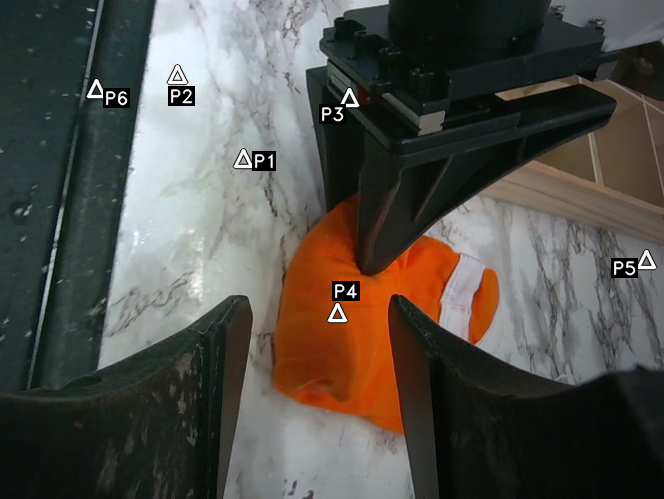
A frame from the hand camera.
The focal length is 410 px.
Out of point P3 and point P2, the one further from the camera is point P2.
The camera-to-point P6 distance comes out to 7.4 inches.
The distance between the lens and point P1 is 8.3 inches.
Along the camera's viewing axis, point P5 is 16.5 inches out.
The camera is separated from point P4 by 6.9 inches.
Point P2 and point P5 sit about 18.4 inches from each other.
